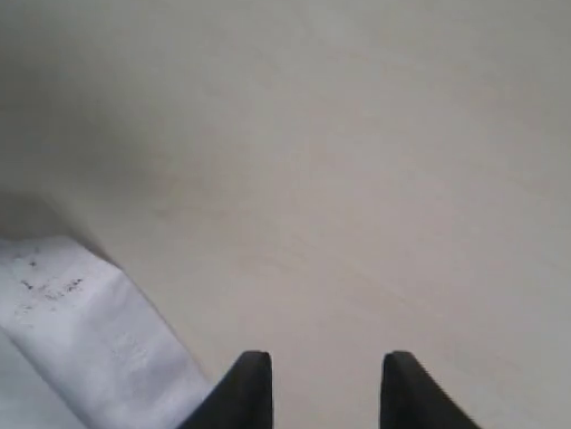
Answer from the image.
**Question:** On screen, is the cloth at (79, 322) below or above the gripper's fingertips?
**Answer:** above

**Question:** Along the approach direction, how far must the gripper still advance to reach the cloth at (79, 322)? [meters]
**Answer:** approx. 0.06 m

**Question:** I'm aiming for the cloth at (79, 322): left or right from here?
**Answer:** left

